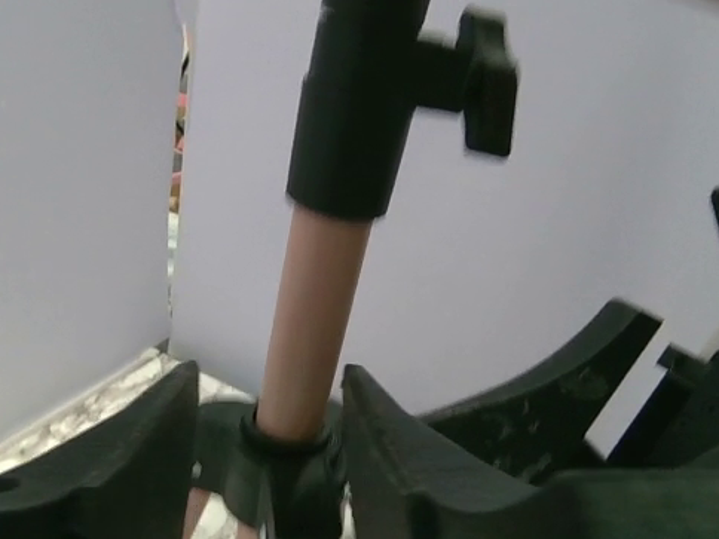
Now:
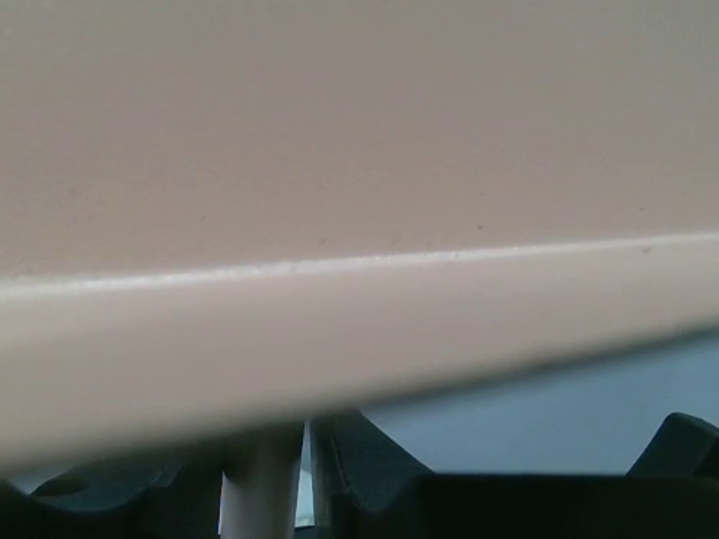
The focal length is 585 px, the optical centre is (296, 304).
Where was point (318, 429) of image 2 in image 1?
on the gripper
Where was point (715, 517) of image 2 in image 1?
on the gripper
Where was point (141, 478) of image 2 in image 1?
on the gripper
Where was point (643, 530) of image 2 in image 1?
on the gripper
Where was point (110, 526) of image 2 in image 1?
on the gripper
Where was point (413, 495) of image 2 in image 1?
on the gripper
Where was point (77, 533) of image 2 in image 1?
on the gripper
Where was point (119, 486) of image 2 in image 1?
on the gripper
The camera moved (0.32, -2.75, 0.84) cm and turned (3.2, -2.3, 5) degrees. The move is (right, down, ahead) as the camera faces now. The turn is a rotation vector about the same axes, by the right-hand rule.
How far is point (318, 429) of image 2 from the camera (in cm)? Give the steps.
Same point in image 1: it moves with the camera, so can't triangulate
Estimated depth ~ 9.8 cm
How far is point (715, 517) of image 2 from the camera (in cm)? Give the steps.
Same point in image 1: it moves with the camera, so can't triangulate
Estimated depth ~ 3.2 cm
